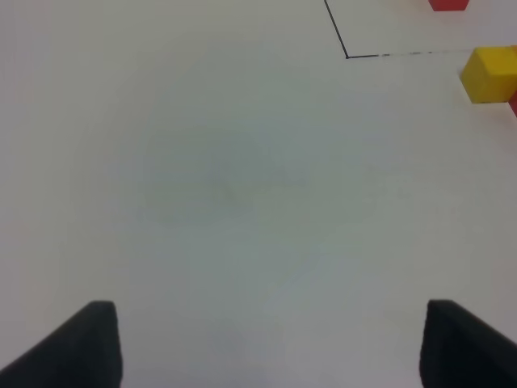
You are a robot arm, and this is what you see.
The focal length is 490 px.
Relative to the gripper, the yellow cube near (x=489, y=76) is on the right.
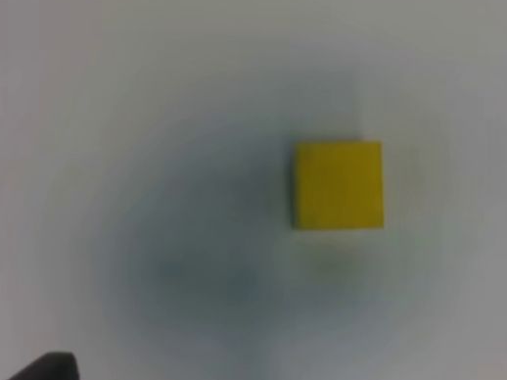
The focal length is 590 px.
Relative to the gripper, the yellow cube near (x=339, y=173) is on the right.
